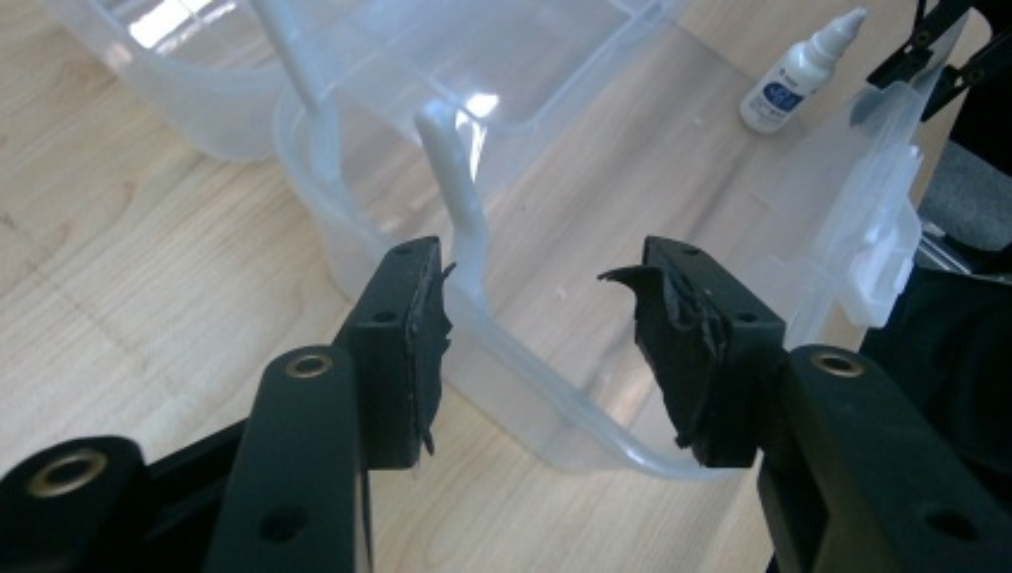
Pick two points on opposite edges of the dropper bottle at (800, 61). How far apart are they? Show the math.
Real span: about 2.8 cm
Edge pixels: (788, 49), (821, 83)
Span in pixels = sqrt((821 - 788)^2 + (83 - 49)^2) = 47 px
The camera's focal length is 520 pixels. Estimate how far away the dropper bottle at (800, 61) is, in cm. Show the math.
Distance = focal length * real span / span in pixels = 520 * 2.8 / 47 = 31.0 cm
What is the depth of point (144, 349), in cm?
22.5
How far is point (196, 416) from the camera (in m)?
0.22
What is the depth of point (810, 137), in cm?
33.2
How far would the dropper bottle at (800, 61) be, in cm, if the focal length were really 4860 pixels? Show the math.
Distance = focal length * real span / span in pixels = 4860 * 2.8 / 47 = 289.5 cm
